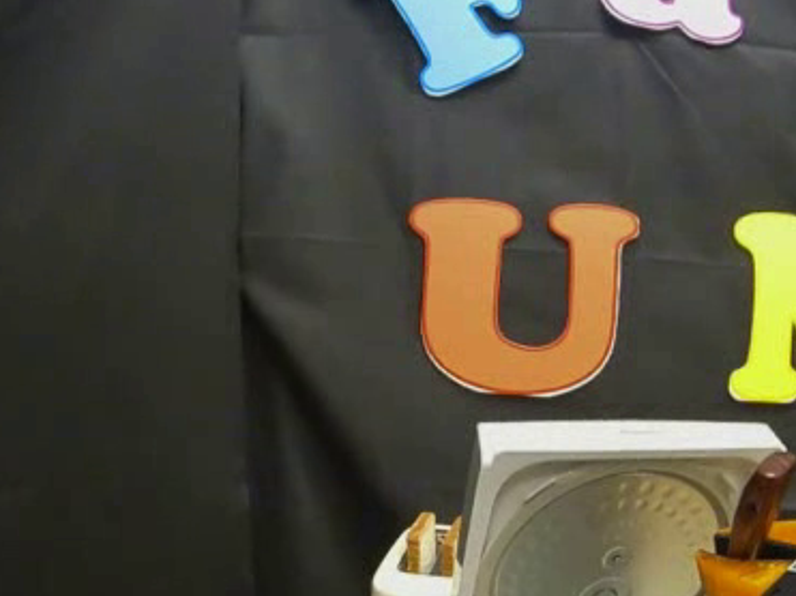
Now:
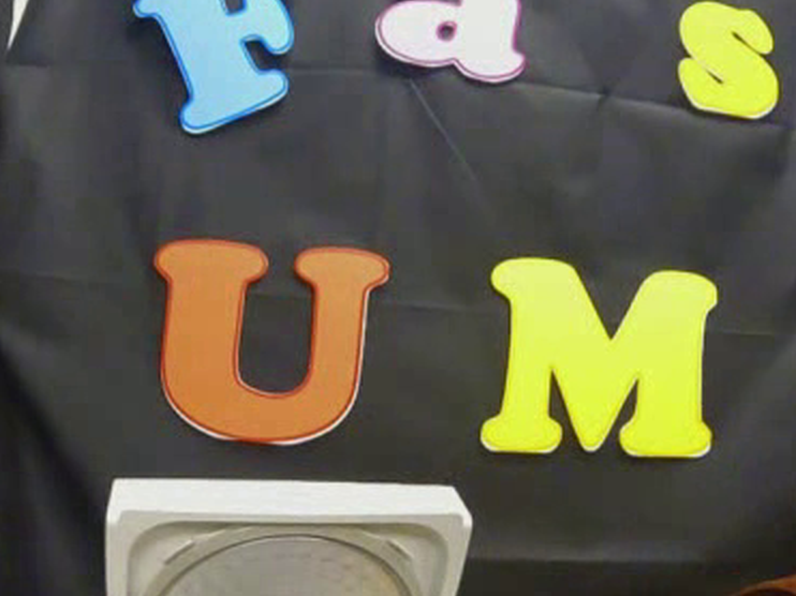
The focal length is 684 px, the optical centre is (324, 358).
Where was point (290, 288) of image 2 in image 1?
[546, 243]
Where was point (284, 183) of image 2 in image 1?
[529, 143]
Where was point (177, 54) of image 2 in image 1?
[407, 20]
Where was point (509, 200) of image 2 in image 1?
[745, 156]
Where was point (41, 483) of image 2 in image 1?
[299, 444]
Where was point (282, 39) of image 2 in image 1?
[510, 4]
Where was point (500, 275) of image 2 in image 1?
[742, 229]
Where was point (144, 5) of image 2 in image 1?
out of view
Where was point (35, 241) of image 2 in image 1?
[288, 205]
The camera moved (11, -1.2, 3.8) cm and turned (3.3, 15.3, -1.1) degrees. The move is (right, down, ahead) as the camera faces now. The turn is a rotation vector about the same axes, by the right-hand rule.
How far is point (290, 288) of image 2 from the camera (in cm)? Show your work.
Same point in image 1: (546, 243)
Lens distortion: too large to triangulate
Depth by eye ≈ 93.6 cm
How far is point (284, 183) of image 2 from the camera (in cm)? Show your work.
Same point in image 1: (529, 143)
Lens distortion: too large to triangulate
Depth by eye ≈ 94.2 cm
